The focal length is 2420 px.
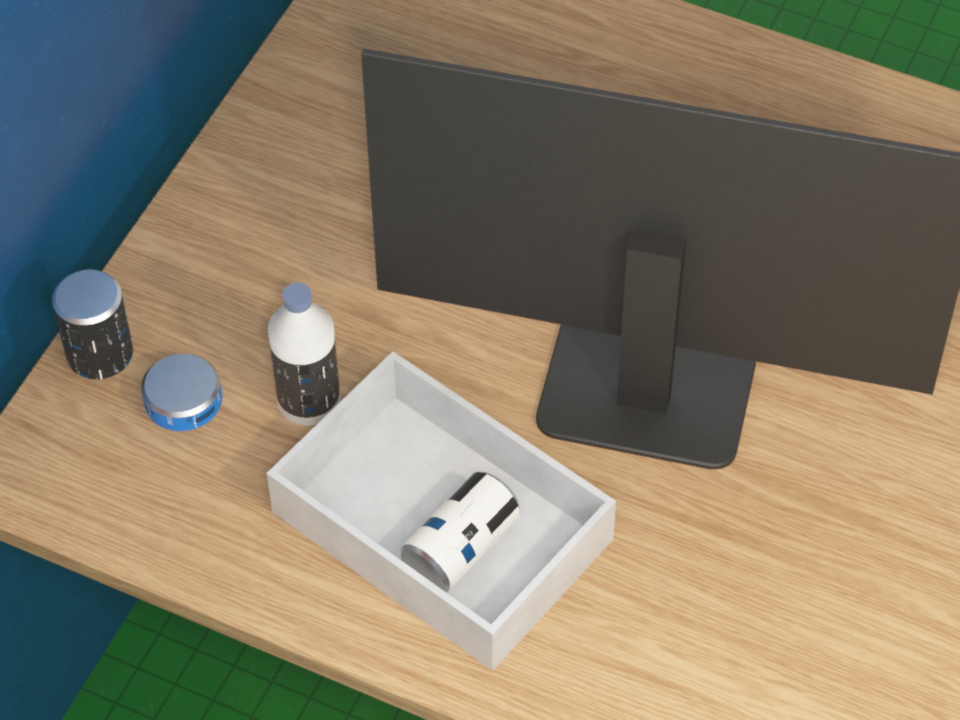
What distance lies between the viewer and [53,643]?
10.311 feet

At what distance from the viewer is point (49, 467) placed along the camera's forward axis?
8.501 ft

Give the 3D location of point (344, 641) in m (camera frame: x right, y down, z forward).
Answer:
(-0.138, 0.287, 2.465)

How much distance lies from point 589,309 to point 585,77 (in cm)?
47.0

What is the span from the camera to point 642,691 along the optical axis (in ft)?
7.97

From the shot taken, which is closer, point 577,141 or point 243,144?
point 577,141

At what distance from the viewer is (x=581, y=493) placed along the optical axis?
2.50m

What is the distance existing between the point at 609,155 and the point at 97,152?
0.70 metres

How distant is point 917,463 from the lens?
8.484 feet

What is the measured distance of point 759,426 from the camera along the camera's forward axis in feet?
8.58

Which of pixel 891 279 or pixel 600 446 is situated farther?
pixel 600 446

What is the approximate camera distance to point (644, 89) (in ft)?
9.52

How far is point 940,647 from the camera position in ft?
8.06

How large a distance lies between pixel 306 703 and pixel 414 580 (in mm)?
902

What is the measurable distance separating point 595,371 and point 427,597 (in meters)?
0.36

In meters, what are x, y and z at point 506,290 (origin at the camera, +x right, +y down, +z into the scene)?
(0.028, -0.073, 2.550)

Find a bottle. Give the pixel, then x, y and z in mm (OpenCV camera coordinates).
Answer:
(303,357), at (-184, -3, 2519)
